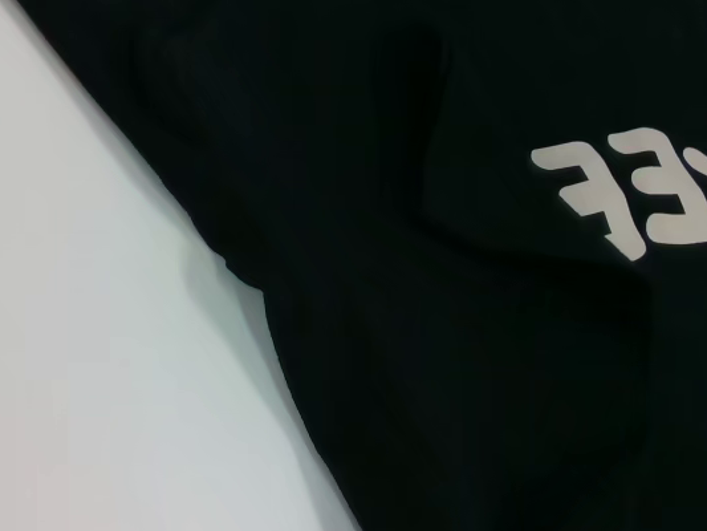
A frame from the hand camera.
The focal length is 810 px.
[request] If I'm looking through this camera, how far away is point <689, 270>?
[reply] 31.8 centimeters.
[request] which of point <537, 125> and the shirt at pixel <471, 355> does the camera see from farther away
[reply] Point <537, 125>.
[request] Does point <238, 298> fall at a range of less than 16 centimeters from the camera? (yes/no)
[reply] No.
[request] Looking at this photo, what's the depth of point <145, 55>?
[reply] 27.0 centimeters.
[request] the camera and point <431, 521> less than 9 centimeters apart? (yes/no)
[reply] No.
[request] Say the depth of point <401, 292>.
[reply] 26.2 centimeters.
[request] Compute the depth of point <108, 286> in camera coordinates.
[reply] 23.2 centimeters.
